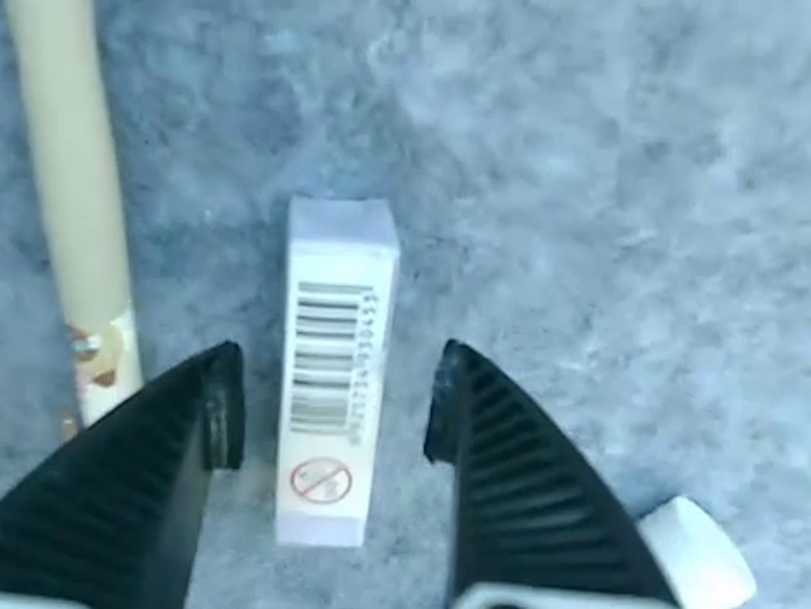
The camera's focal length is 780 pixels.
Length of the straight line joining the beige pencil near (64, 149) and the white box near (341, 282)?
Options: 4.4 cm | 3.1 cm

4.4 cm

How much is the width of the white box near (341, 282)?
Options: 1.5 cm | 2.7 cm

1.5 cm

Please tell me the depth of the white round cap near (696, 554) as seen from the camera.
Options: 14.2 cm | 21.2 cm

14.2 cm

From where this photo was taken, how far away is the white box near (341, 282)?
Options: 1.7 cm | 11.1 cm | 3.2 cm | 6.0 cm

11.1 cm

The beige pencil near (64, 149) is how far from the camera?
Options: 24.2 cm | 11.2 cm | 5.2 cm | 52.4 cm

11.2 cm

